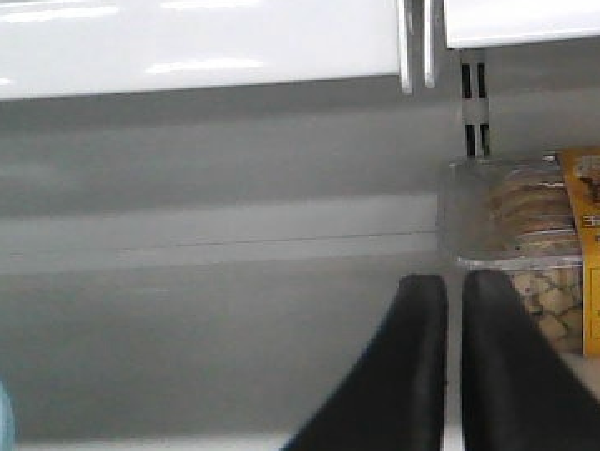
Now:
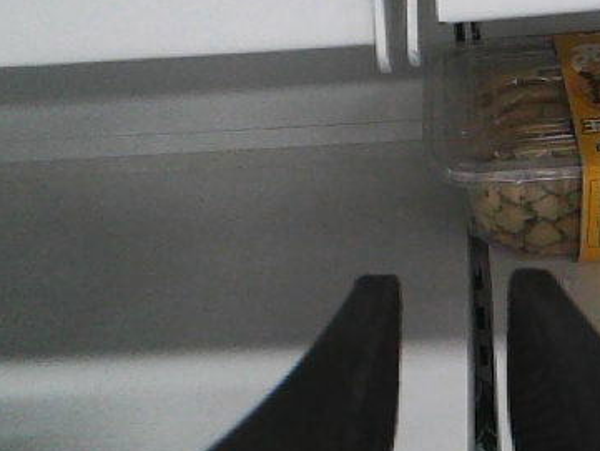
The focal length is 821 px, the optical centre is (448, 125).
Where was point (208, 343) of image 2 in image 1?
[228, 430]
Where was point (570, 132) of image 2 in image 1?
[572, 226]
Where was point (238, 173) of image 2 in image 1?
[262, 280]
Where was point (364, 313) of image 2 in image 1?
on the gripper
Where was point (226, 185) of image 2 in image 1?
[250, 291]
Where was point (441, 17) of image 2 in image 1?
[449, 46]
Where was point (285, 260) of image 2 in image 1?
[303, 356]
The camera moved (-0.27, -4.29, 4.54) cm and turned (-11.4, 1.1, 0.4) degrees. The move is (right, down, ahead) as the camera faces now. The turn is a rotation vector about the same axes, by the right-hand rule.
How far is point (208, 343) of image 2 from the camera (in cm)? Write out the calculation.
In image 1: (228, 430)
Lens distortion: small
With the camera's turn undone = (228, 430) rotated by (11.4, -1.1, -0.4) degrees = (224, 257)
Shift in y = 257 − 343 = -86 px
Pixels from centre = 257 − 125 = 132 px
Depth = (focal length × move down − pixels from centre × move ahead) ÷ shift = (821 × (-4.29) − 132 × 4.54) ÷ (-86) = (-3522.09 − 599.28) ÷ (-86) = -4121.37 ÷ (-86) = 47.9 cm
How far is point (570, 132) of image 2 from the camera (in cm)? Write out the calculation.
In image 1: (572, 226)
Lens distortion: small
With the camera's turn undone = (572, 226) rotated by (11.4, -1.1, -0.4) degrees = (555, 61)
Shift in y = 61 − 132 = -71 px
Pixels from centre = 61 − 125 = -64 px
Depth = (focal length × move down − pixels from centre × move ahead) ÷ shift = (821 × (-4.29) − (-64) × 4.54) ÷ (-71) = (-3522.09 − (-290.56)) ÷ (-71) = -3231.53 ÷ (-71) = 45.5 cm
